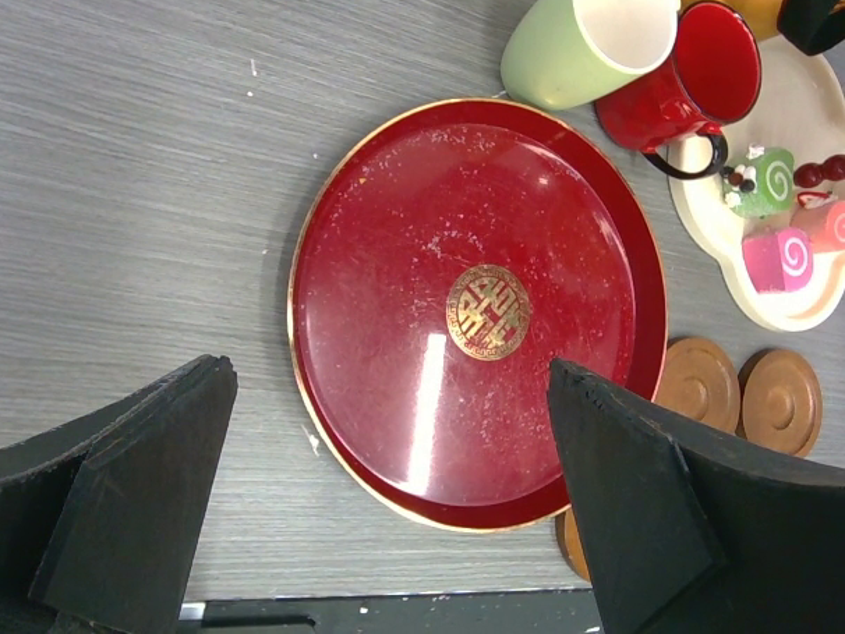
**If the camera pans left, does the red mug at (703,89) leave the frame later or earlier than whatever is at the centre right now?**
Earlier.

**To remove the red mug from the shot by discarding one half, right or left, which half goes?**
Right.

